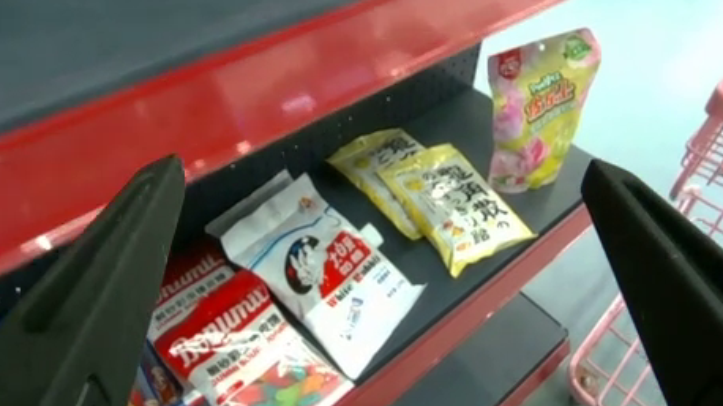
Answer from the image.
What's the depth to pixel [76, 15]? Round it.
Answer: ~9 in
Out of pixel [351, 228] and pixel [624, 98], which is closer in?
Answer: Pixel [351, 228]
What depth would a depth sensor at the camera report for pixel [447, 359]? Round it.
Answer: ~37 in
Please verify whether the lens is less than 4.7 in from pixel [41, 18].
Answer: No
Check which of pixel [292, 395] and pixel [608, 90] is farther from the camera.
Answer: Pixel [608, 90]
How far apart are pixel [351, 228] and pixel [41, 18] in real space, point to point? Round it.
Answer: ~17 in
